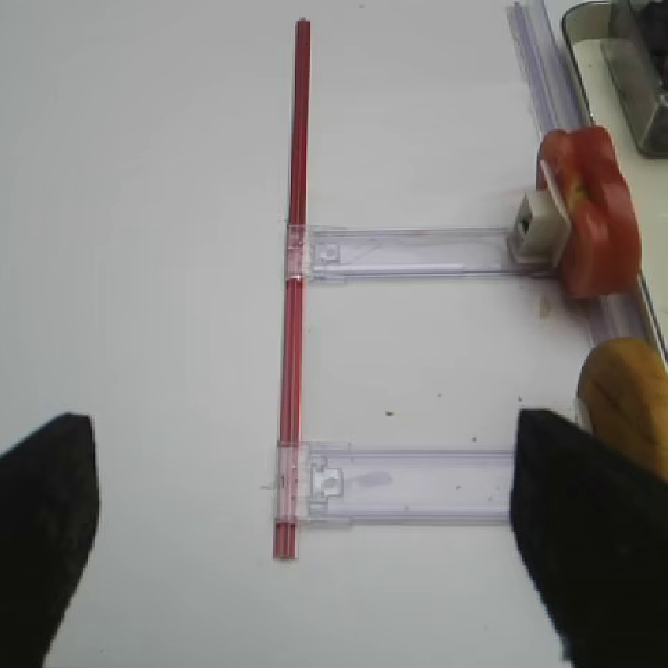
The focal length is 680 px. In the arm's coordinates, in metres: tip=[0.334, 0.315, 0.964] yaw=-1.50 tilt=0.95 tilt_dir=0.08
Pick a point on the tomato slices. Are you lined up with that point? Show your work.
Tomato slices: at (590, 224)
Going straight down, the gripper lands at: (309, 630)
Offset right in the image ≈ 0.140 m
Offset up in the image ≈ 0.169 m
Image right, in the arm's axes = (cos(yaw), sin(yaw)) = (cos(-1.50), sin(-1.50)) = (0.071, -0.997)
Image up, in the arm's axes = (-sin(yaw), cos(yaw)) = (0.997, 0.071)
Move = offset right · image right + offset up · image up = 0.140 · (0.071, -0.997) + 0.169 · (0.997, 0.071) = (0.178, -0.128) m
Goal = tip + move = (0.334, 0.315) + (0.178, -0.128) = (0.512, 0.187) m
Distance to move = √(0.178² + (-0.128)²) = 0.219 m
Lined up (within 0.02 m)? 0.219 ≥ 0.02, so no
